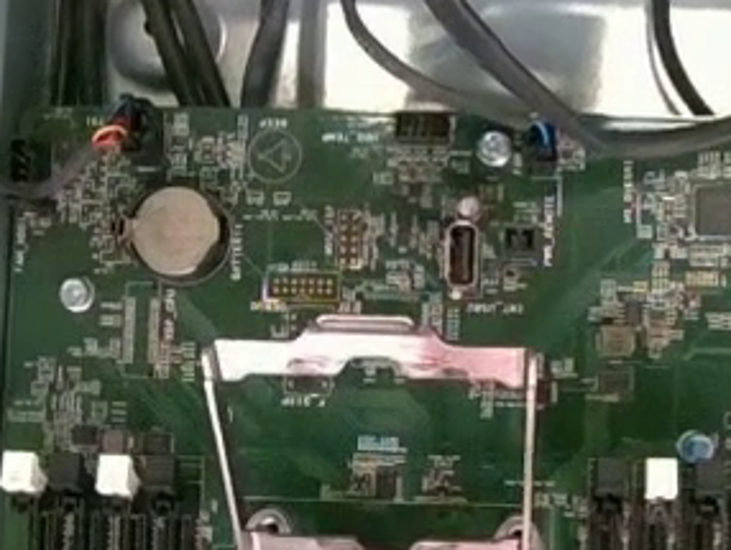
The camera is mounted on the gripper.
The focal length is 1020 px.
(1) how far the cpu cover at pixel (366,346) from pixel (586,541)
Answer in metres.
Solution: ~0.065 m
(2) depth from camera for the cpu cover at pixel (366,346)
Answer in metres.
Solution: ~0.228 m
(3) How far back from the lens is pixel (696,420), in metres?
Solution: ~0.218 m
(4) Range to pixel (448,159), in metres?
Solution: ~0.235 m
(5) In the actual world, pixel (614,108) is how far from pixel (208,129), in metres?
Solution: ~0.096 m
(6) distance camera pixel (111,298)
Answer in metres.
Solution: ~0.241 m
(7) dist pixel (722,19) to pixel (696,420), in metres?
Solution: ~0.099 m
